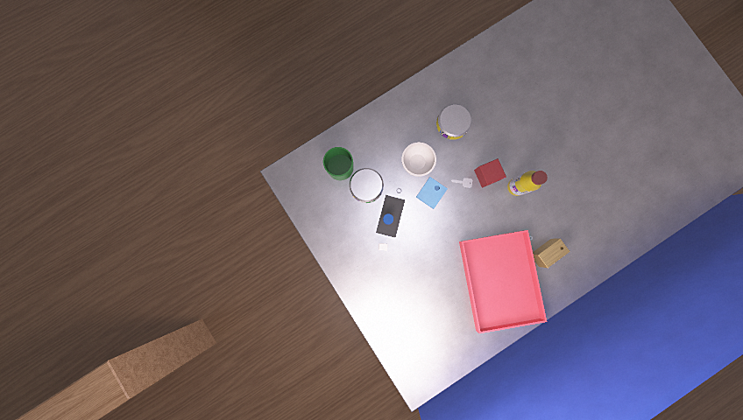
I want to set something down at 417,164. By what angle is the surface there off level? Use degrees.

1°.

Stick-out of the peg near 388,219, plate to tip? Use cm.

2 centimetres.

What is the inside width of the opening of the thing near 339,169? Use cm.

7 centimetres.

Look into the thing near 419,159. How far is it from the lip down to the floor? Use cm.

3 centimetres.

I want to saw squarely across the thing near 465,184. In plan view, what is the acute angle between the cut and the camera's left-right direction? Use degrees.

81°.

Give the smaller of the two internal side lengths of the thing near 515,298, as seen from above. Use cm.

16 centimetres.

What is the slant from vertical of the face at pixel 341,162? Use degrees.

90°.

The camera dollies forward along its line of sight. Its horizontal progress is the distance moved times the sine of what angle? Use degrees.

5°.

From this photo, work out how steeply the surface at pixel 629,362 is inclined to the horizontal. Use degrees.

90°.

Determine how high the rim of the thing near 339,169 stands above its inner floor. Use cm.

6 centimetres.

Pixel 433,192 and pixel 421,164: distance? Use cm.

8 centimetres.

